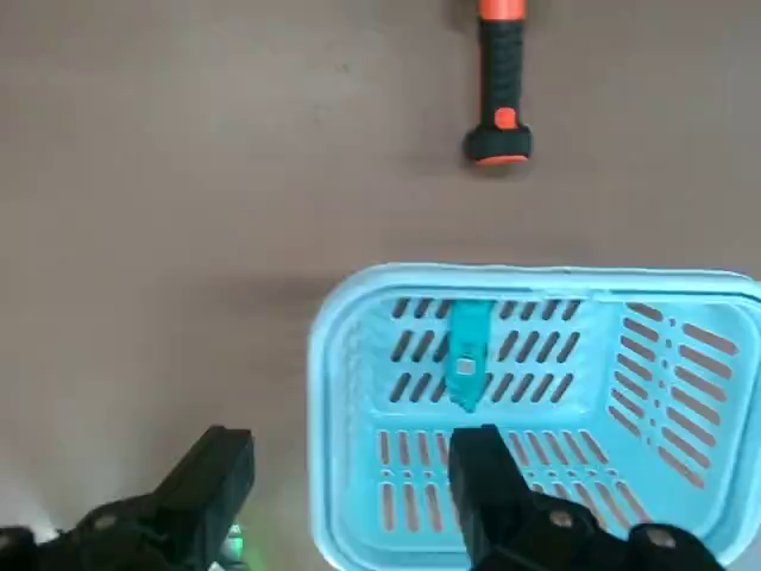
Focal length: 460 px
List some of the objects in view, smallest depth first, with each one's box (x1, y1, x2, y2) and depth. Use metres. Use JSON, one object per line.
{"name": "black and orange flashlight", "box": [464, 0, 532, 165], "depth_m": 0.354}
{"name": "light blue plastic basket", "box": [308, 264, 761, 571], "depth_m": 0.439}

